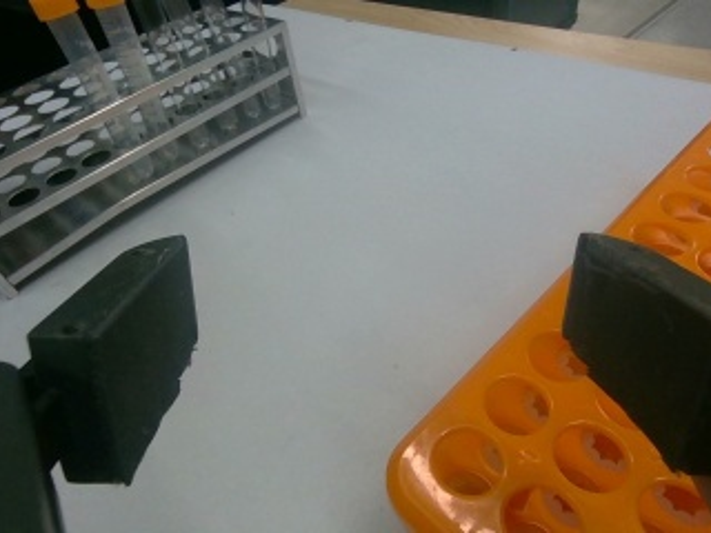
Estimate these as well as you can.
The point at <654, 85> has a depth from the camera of 13.5 inches.
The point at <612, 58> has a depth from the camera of 16.5 inches.
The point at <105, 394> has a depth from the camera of 2.6 inches.
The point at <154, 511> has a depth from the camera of 7.1 inches.
